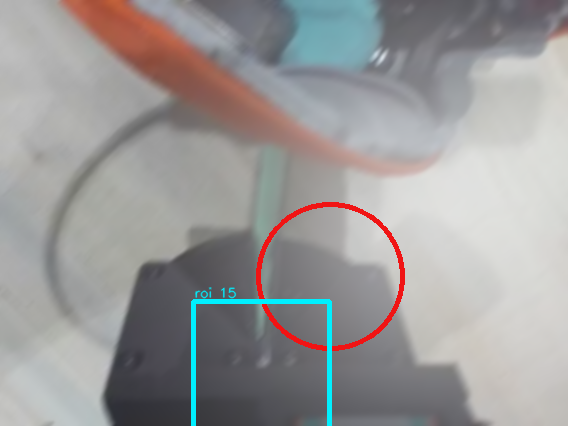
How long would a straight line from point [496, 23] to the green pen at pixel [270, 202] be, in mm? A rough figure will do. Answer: 108 mm.
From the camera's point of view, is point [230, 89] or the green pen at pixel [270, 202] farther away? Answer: The green pen at pixel [270, 202].
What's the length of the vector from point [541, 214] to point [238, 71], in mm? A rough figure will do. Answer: 174 mm.
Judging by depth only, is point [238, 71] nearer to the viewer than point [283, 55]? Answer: Yes.
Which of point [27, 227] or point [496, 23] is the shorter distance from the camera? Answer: Point [496, 23].
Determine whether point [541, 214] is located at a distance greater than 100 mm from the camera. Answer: Yes.
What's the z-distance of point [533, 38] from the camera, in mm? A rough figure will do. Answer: 139 mm.
